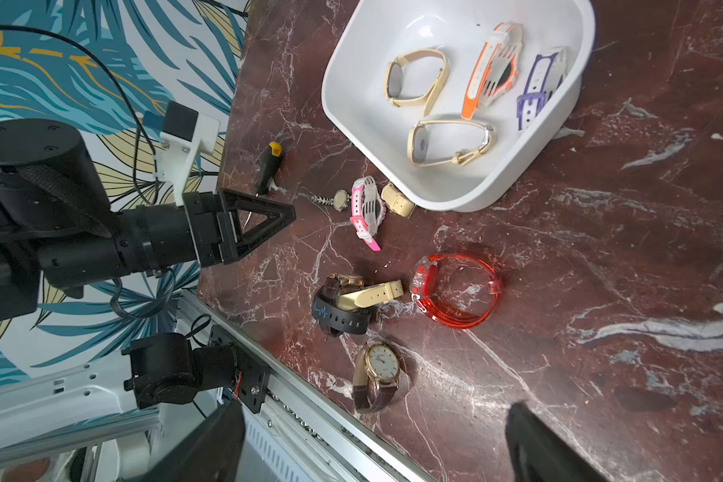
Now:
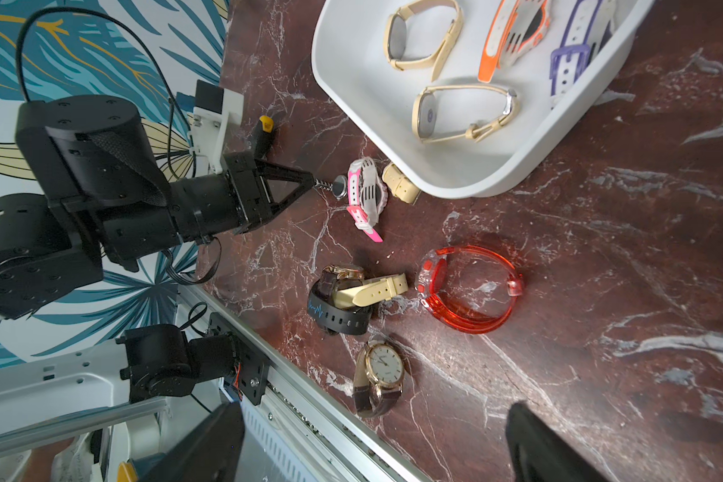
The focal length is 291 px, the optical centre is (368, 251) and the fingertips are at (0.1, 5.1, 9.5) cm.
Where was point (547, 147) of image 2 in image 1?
[517, 170]
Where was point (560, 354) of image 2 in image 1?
[534, 345]
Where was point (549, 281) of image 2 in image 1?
[523, 282]
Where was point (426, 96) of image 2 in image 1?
[419, 128]
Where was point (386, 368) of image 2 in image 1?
[383, 365]
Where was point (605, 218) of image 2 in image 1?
[566, 228]
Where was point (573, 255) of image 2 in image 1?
[542, 260]
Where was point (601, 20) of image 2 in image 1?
[554, 74]
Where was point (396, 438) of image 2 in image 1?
[392, 433]
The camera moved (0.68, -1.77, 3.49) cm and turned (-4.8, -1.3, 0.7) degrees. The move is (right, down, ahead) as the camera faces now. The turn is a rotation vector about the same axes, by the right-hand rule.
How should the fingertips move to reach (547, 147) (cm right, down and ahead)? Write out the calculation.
Match in image 1: (517, 170)
Lens distortion: small, but non-square pixels can throw off triangulation
Estimated depth ≈ 18.3 cm
Right of the camera ≈ 11.3 cm
Down from the camera ≈ -6.2 cm
Offset = (right, down, depth) − fingertips = (11.3, -6.2, 18.3) − (0.1, 5.1, 9.5) = (11.2, -11.3, 8.8) cm
If I closed now, would that point be between the fingertips? no
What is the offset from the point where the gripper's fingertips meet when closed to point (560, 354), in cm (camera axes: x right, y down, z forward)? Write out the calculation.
Match in image 1: (534, 345)
Lens distortion: small
Without the rotation = (534, 345) rotated by (4.8, 1.3, -0.7) degrees = (540, 318)
Shift in y = 318 − 354 = -36 px
Pixels from centre = 318 − 251 = 67 px
Depth = (focal length × move down − pixels from centre × move ahead) / shift = (291 × (-1.77) − 67 × 3.49) / (-36) = (-515.07 − 233.83) / (-36) = -748.9 / (-36) = 20.8 cm
Right of the camera ≈ 13.7 cm
Down from the camera ≈ 6.9 cm
Offset = (right, down, depth) − fingertips = (13.7, 6.9, 20.8) − (0.1, 5.1, 9.5) = (13.6, 1.8, 11.3) cm
If I closed now, would that point be between the fingertips? no
